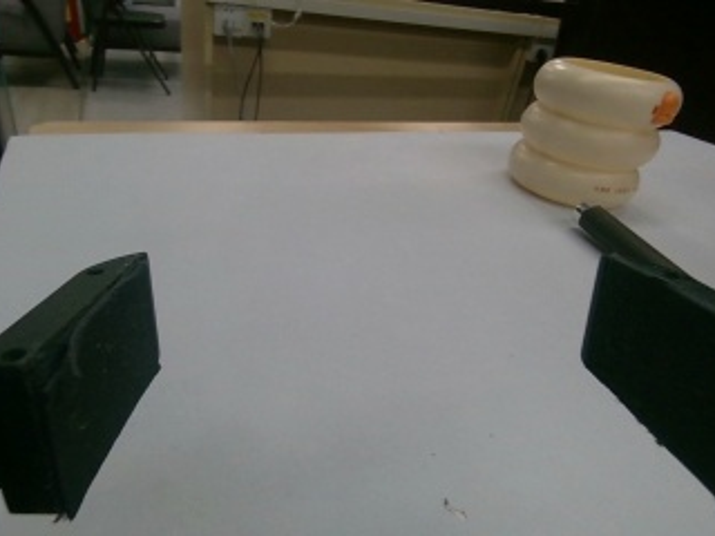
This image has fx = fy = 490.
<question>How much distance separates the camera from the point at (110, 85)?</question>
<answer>294.0 centimetres</answer>
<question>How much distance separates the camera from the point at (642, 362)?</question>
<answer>9.3 centimetres</answer>
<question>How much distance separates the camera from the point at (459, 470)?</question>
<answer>17.2 centimetres</answer>
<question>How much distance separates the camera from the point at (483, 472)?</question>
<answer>17.4 centimetres</answer>
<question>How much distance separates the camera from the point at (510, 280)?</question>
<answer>29.1 centimetres</answer>
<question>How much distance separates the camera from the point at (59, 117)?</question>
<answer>236.3 centimetres</answer>
